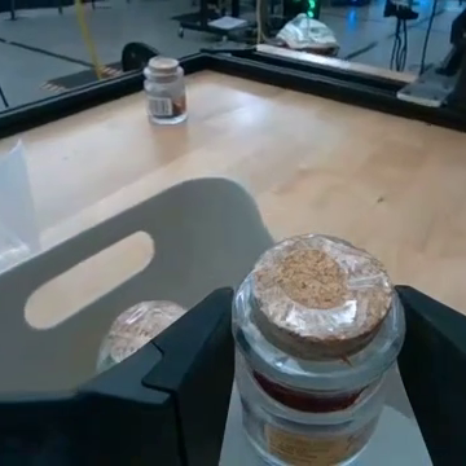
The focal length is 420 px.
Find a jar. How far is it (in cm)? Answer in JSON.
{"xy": [319, 310], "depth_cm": 8.4}
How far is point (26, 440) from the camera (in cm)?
3.6
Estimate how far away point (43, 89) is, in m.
2.894
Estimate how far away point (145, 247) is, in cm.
27.6
